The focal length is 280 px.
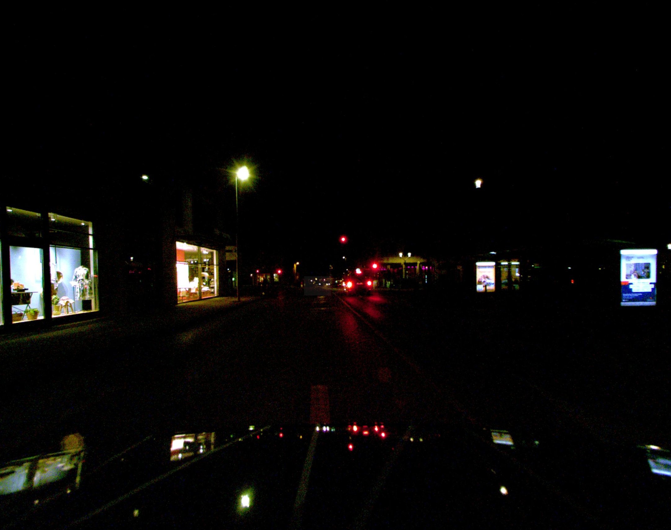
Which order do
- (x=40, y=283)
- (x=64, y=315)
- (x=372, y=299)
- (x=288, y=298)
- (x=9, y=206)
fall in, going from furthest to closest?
(x=288, y=298) > (x=372, y=299) > (x=64, y=315) > (x=40, y=283) > (x=9, y=206)

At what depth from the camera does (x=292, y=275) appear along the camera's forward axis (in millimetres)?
62091

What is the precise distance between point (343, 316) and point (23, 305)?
1019 cm

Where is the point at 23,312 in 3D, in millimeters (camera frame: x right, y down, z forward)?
(-9431, 1445, 7896)

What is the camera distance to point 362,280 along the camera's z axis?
73.2ft

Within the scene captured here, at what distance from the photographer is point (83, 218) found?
935 cm

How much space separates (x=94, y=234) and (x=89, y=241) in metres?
0.34

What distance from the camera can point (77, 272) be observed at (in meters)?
9.37

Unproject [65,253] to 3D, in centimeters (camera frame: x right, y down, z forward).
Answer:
(-950, -41, 943)

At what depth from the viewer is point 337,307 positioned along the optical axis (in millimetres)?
15142

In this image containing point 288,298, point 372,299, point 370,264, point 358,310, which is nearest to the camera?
point 358,310

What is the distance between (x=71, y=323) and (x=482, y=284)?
20.3 metres

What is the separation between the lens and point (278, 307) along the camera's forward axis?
52.8 feet

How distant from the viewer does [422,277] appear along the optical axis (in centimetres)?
3847

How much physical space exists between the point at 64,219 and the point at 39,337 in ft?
12.4

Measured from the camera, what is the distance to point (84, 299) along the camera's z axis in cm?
942

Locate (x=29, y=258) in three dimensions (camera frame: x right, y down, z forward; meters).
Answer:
(-9.47, -0.21, 8.21)

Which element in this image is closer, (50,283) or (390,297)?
(50,283)

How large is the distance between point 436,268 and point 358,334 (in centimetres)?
3287

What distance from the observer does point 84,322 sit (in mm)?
9101

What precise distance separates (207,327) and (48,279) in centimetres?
488

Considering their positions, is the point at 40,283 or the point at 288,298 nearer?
the point at 40,283

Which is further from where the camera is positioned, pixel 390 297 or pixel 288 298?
pixel 288 298
